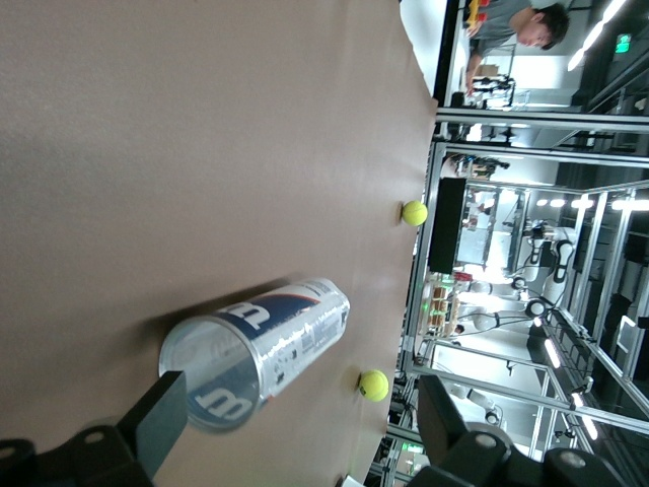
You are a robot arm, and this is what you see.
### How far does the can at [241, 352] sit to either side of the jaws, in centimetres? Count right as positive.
-4.4

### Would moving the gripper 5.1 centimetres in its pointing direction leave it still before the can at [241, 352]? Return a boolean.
true

